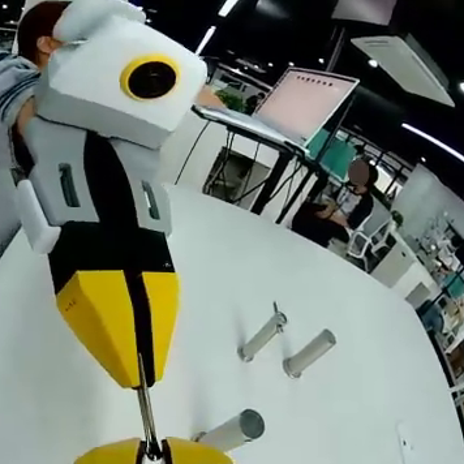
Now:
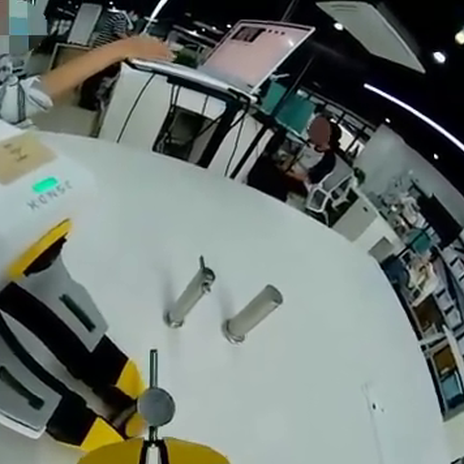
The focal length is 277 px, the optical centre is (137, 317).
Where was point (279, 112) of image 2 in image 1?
[323, 157]
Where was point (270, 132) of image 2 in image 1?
[314, 177]
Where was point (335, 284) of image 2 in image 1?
[375, 330]
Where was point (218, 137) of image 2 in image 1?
[270, 185]
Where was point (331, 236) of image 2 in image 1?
[371, 283]
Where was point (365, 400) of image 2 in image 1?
[397, 436]
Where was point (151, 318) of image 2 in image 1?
[227, 353]
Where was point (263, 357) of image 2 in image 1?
[315, 393]
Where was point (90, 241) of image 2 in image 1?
hidden
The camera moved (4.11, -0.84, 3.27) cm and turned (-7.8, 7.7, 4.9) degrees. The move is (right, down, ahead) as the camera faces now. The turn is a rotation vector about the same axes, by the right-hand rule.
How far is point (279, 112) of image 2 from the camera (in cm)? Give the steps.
In image 1: (323, 157)
Lens distortion: too large to triangulate
Depth by eye: about 115.5 cm
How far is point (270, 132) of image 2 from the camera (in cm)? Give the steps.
In image 1: (314, 177)
Lens distortion: too large to triangulate
Depth by eye: about 152.4 cm
